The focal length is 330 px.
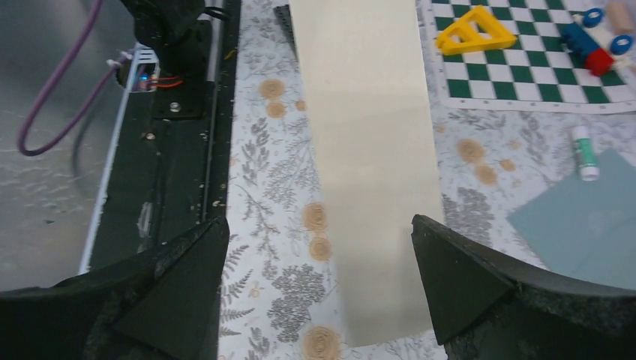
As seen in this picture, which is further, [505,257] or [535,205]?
[535,205]

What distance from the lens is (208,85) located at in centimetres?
48.9

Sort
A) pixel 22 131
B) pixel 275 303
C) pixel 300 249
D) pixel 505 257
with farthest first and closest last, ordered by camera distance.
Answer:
pixel 22 131 > pixel 300 249 > pixel 275 303 > pixel 505 257

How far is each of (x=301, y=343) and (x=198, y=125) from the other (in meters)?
0.315

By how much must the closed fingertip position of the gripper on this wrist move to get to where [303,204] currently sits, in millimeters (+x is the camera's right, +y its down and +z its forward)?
(-22, 8, 265)

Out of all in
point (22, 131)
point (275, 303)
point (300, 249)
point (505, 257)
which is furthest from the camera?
point (22, 131)

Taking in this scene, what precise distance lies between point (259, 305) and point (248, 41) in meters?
0.412

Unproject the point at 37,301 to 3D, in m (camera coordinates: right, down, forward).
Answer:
(-0.045, 0.019, 0.051)

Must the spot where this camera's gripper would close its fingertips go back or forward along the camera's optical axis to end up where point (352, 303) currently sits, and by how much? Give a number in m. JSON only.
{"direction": "forward", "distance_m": 0.027}

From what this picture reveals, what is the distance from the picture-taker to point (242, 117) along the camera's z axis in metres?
0.468

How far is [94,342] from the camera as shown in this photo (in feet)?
0.209

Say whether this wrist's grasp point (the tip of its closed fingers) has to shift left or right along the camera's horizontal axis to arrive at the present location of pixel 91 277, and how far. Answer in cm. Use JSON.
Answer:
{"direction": "left", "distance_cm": 5.7}

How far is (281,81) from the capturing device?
499 millimetres

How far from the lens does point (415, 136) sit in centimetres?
16.9

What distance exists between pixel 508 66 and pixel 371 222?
0.511m

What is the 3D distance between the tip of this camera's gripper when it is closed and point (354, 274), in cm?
4.1

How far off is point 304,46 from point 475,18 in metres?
0.555

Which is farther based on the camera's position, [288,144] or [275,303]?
[288,144]

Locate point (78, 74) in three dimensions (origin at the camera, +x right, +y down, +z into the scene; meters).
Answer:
(-0.369, -0.166, 0.487)

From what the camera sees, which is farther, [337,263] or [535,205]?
[535,205]

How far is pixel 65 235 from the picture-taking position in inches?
14.99

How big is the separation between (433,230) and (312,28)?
4.06 inches

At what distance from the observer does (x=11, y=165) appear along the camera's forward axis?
41.7 centimetres

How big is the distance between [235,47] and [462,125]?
1.244 feet

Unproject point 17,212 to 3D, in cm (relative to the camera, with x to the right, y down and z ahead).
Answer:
(-36.9, 3.5, 39.0)

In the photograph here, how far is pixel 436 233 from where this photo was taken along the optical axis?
0.118m

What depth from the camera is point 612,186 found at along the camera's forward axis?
443 millimetres
